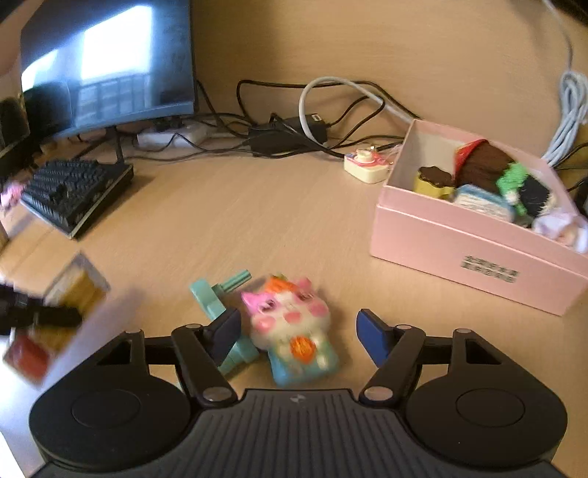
Tell me: the cat-shaped toy at (294, 327) or the pink box at (467, 253), which is nearer the camera? Answer in a sentence.
Answer:
I'd say the cat-shaped toy.
Could you estimate how far the point at (428, 193) is from the camera (millimeters)? Answer in a sentence.
Answer:
The camera is 238 mm from the point at (428, 193).
Which is farther away in this picture, the point at (400, 31) or the point at (373, 121)? Answer in a sentence.
Answer:
It's the point at (373, 121).
is the point at (370, 307) more distant from the lens than the point at (449, 208)
Answer:
Yes
Depth reading at the point at (232, 97) (millimeters)? Tell me briefly.
Answer:
Depth: 411 mm.
